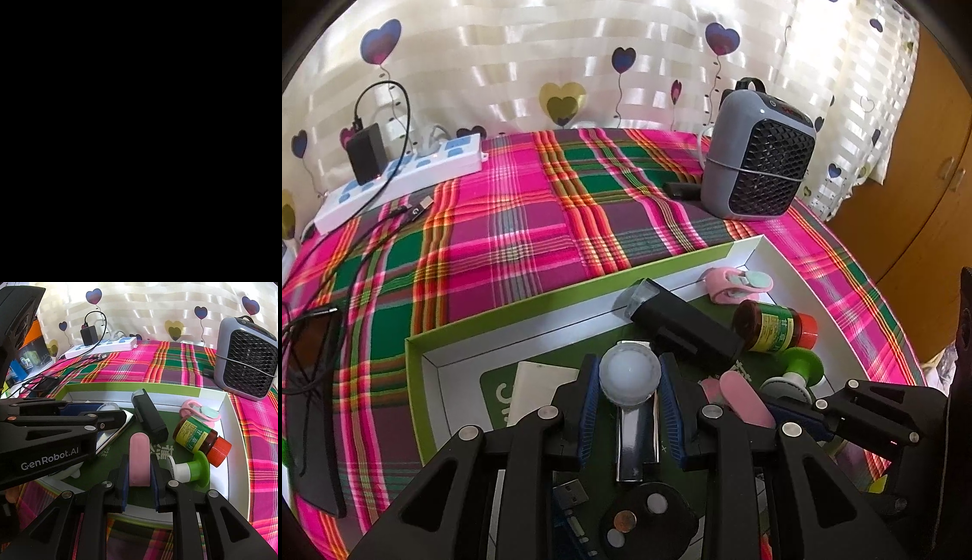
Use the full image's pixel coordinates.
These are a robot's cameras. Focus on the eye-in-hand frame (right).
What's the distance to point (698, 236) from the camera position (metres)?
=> 0.223
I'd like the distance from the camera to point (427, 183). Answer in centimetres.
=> 21.5
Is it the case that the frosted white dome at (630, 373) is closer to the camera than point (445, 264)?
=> yes
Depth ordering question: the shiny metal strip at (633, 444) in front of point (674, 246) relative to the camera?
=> yes
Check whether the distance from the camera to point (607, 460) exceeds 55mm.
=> yes
